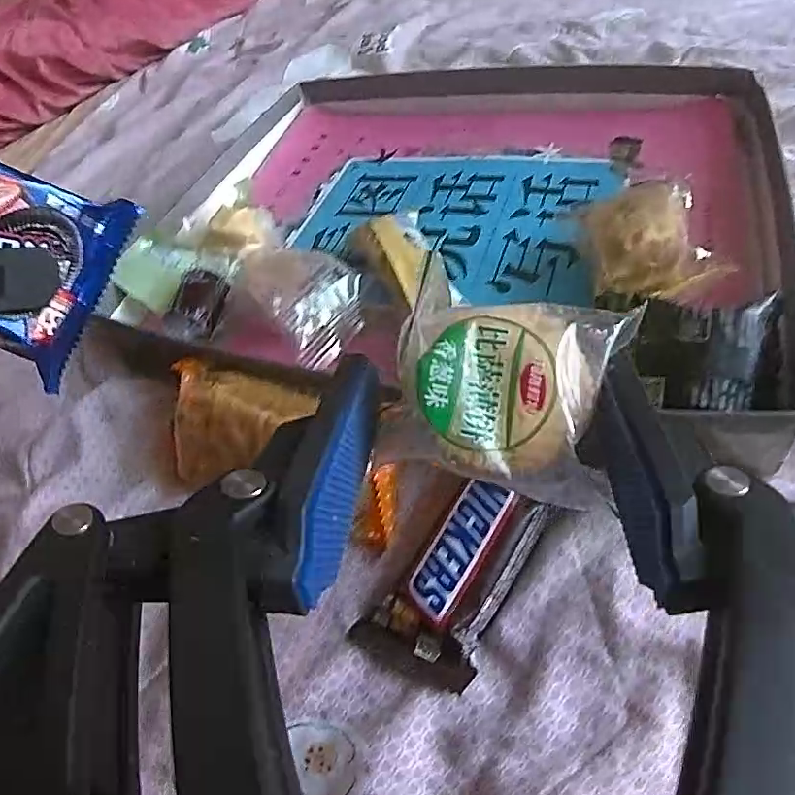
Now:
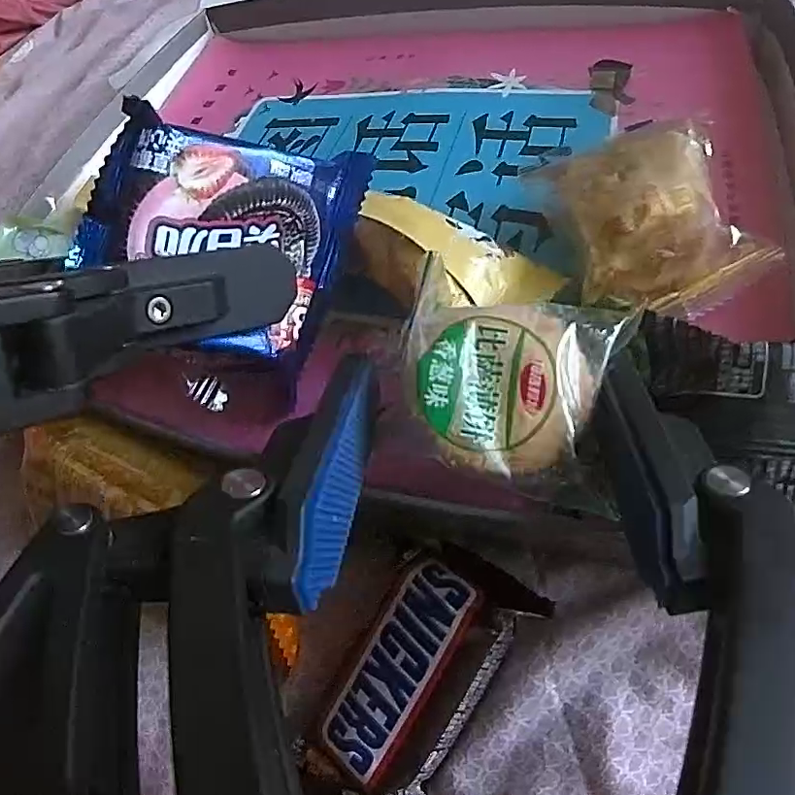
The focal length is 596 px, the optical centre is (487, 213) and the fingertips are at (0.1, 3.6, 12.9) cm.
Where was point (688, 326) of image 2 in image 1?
[662, 300]
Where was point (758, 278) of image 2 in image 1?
[718, 284]
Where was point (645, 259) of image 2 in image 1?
[637, 268]
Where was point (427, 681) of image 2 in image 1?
[488, 539]
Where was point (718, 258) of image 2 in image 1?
[688, 269]
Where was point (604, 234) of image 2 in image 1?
[612, 253]
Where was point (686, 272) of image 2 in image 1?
[666, 277]
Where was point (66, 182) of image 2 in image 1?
[192, 209]
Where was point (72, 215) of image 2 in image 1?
[205, 235]
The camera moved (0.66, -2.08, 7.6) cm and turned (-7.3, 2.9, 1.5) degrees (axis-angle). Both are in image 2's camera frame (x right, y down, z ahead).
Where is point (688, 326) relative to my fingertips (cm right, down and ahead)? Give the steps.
Match in image 1: (662, 300)
Lens distortion: small
With the camera's turn undone = (662, 300) rotated by (7.3, -2.9, -1.5) degrees = (629, 219)
Parallax in y = 219 − 326 = -107 px
Pixels from centre = 219 − 213 = 6 px
Depth = (focal length × move down − pixels from centre × move ahead) ÷ parallax = (596 × (-2.08) − 6 × 7.6) ÷ (-107) = (-1239.68 − 45.6) ÷ (-107) = -1285.28 ÷ (-107) = 12.0 cm
Right of the camera ≈ 4.3 cm
Down from the camera ≈ 2.4 cm
Offset = (right, down, depth) − fingertips = (4.3, 2.4, 12.0) − (0.1, 3.6, 12.9) = (4.2, -1.2, -0.9) cm
Between the fingers? maybe
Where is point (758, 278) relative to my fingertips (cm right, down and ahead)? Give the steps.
Match in image 1: (718, 284)
Lens distortion: large, but it mostly cancels out here
With the camera's turn undone = (718, 284) rotated by (7.3, -2.9, -1.5) degrees = (683, 202)
Parallax in y = 202 − 278 = -76 px
Pixels from centre = 202 − 213 = -11 px
Depth = (focal length × move down − pixels from centre × move ahead) ÷ parallax = (596 × (-2.08) − (-11) × 7.6) ÷ (-76) = (-1239.68 − (-83.6)) ÷ (-76) = -1156.08 ÷ (-76) = 15.2 cm
Right of the camera ≈ 7.5 cm
Down from the camera ≈ 1.8 cm
Offset = (right, down, depth) − fingertips = (7.5, 1.8, 15.2) − (0.1, 3.6, 12.9) = (7.4, -1.8, 2.3) cm
Between the fingers? no
